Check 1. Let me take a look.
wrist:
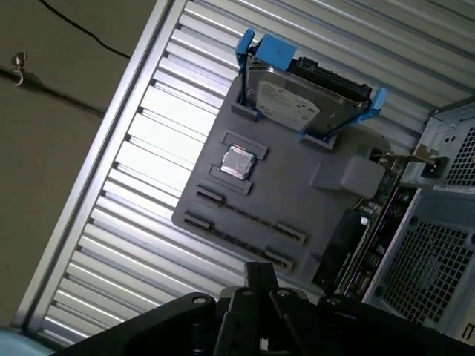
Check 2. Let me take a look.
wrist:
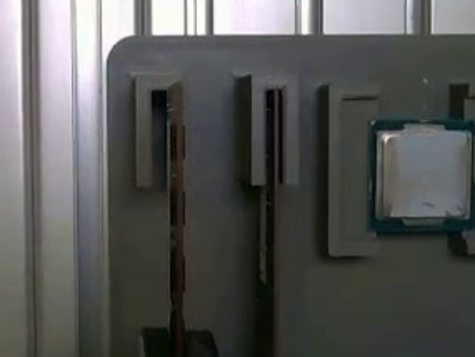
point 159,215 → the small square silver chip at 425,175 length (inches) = 3.5
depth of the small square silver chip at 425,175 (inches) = 9.0
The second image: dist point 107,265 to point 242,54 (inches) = 3.4
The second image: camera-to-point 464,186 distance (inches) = 9.1
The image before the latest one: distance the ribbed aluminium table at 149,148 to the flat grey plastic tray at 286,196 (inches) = 7.3
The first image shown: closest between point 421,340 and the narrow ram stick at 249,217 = point 421,340
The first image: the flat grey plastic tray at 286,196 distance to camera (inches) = 14.5
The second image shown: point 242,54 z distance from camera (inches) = 8.8
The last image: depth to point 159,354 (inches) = 5.7
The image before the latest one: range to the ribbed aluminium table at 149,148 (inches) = 14.9
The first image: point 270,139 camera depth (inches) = 14.4
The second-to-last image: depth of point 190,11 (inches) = 14.7
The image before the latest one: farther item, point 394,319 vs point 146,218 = point 146,218
